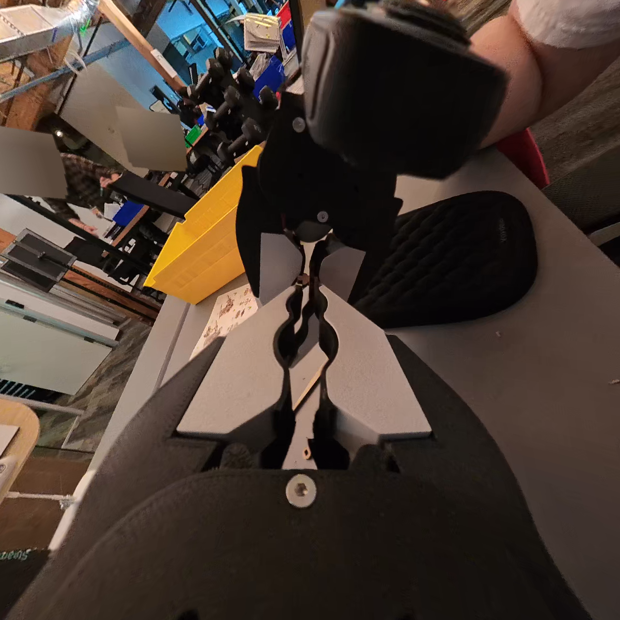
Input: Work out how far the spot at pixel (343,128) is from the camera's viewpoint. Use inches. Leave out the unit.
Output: 2.3
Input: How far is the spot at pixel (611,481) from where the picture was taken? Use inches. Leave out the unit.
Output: 4.8
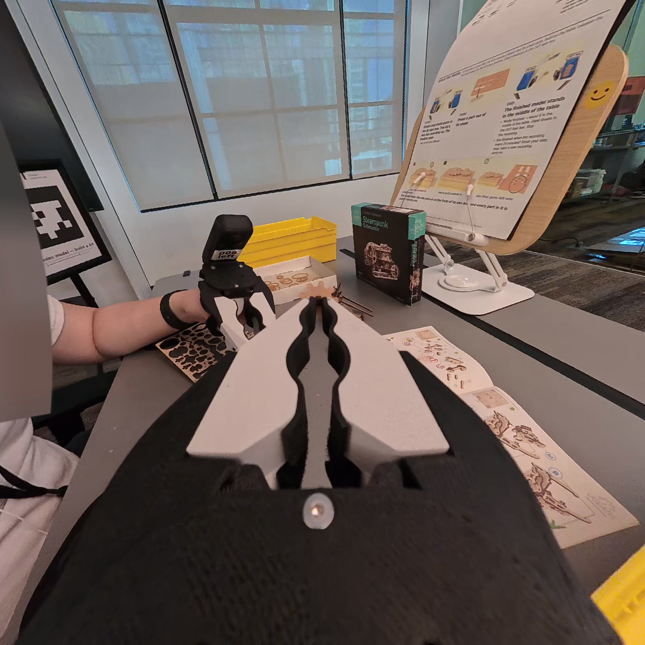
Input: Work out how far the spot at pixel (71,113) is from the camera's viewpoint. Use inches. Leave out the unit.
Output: 83.1
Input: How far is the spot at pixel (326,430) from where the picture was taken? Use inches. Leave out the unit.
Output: 12.3
